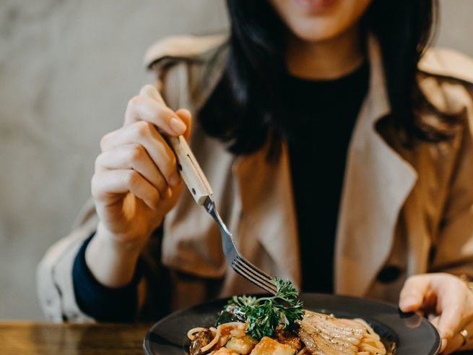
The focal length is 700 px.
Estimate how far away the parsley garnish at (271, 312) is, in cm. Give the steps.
Endpoints: (246, 331), (302, 304)
Actual span ≈ 4.6 cm
Span in pixels = sqrt((302 - 246)^2 + (331 - 304)^2) = 62 px
Distance from the camera = focal length * actual span / span in pixels = 700 * 4.6 / 62 = 51.9 cm
